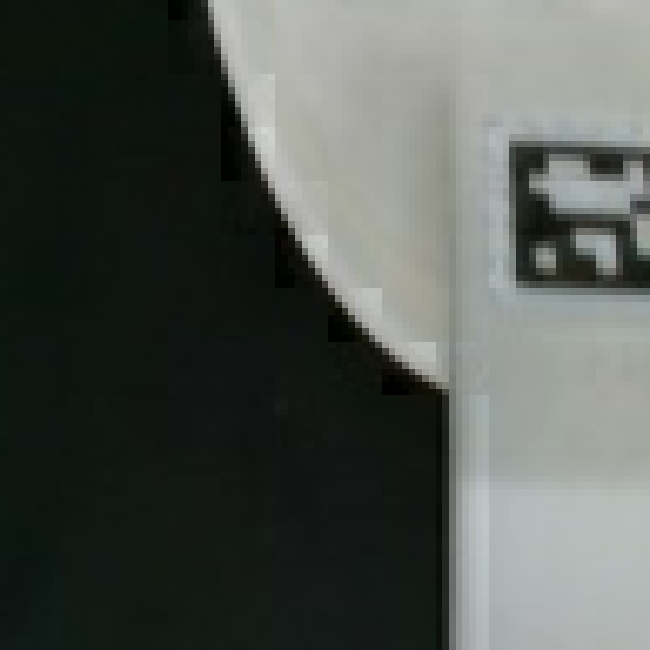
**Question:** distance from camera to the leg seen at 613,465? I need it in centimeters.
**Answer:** 10.3 centimetres.

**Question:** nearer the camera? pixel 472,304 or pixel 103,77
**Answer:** Pixel 472,304.

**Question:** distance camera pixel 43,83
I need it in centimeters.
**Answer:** 19.5 centimetres.

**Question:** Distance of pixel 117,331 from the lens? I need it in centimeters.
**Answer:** 20.3 centimetres.

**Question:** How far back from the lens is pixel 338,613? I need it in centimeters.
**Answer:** 20.8 centimetres.

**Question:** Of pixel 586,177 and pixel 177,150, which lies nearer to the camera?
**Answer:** Pixel 586,177.

